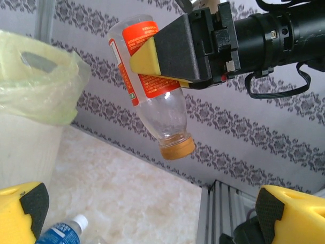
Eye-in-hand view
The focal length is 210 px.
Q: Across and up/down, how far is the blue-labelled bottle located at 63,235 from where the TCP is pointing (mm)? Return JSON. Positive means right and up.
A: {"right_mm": -142, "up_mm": -246}
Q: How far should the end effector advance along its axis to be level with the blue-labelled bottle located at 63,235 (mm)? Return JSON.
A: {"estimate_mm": 148}
